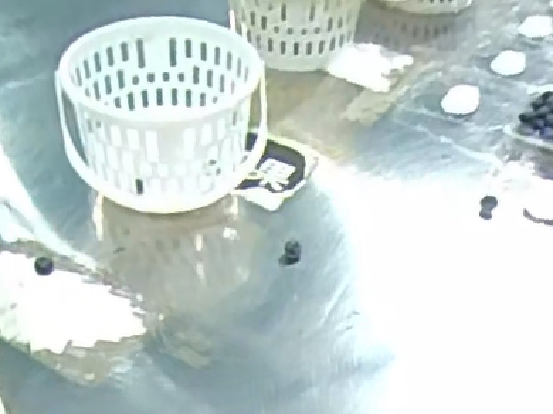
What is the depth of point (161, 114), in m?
0.78
